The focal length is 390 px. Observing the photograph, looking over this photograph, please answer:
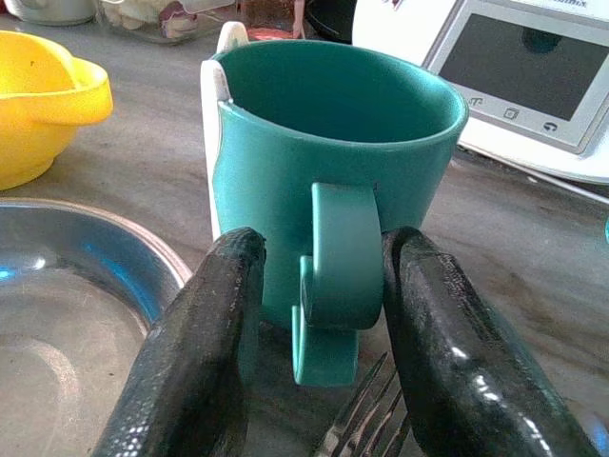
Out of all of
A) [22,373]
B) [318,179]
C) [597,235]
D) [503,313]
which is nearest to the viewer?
[318,179]

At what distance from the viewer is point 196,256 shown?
0.593 feet

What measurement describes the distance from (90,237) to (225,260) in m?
0.10

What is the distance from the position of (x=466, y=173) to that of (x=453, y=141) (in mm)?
169

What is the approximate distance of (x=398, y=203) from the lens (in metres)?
0.11

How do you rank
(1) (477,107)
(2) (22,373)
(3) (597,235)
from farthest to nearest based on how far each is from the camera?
(1) (477,107)
(3) (597,235)
(2) (22,373)

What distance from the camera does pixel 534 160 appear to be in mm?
241

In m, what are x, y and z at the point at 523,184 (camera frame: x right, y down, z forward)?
(0.151, -0.026, 0.260)

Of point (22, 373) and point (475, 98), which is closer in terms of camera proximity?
point (22, 373)

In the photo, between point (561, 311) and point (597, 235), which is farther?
point (597, 235)

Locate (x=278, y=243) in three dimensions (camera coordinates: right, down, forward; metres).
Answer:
(-0.007, 0.006, 0.116)

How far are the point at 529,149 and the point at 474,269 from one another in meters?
0.10

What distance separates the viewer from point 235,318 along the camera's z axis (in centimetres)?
6.4

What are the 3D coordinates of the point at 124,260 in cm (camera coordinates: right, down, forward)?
(-7.0, 1.5, 15.1)

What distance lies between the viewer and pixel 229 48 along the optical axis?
0.459ft

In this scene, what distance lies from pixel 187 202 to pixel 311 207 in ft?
0.42

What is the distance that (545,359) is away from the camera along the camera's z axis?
0.519 feet

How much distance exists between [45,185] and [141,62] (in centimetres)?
20.4

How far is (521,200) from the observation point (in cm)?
24.6

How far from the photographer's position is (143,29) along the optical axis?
0.40m

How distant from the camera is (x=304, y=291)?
8.6cm

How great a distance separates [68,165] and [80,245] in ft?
0.32

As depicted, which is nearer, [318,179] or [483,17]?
[318,179]
